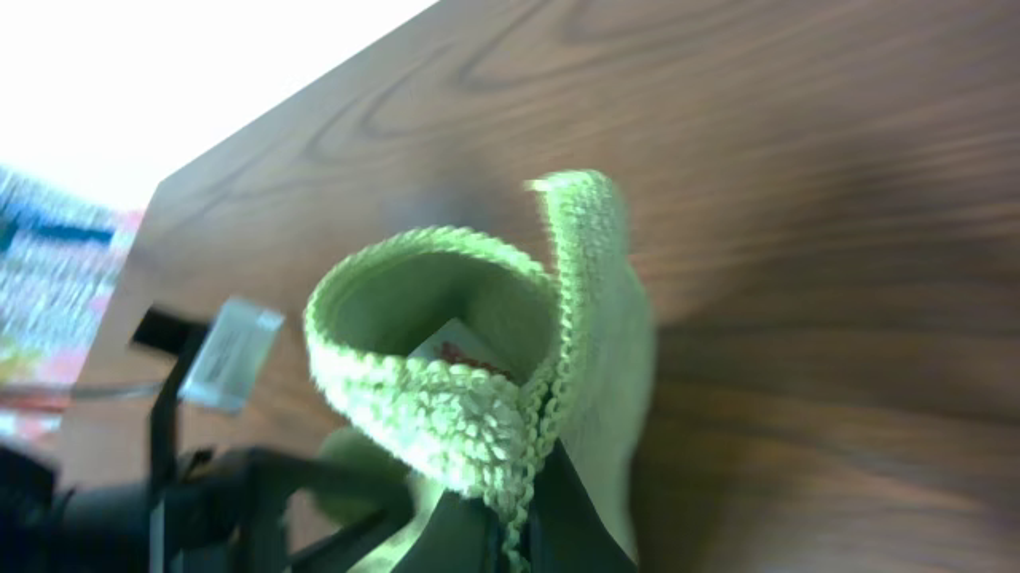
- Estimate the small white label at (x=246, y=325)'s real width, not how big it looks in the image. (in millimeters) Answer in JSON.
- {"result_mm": 23}
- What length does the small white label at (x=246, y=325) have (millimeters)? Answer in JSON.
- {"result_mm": 42}
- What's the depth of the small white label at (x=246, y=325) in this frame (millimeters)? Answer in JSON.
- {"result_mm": 204}
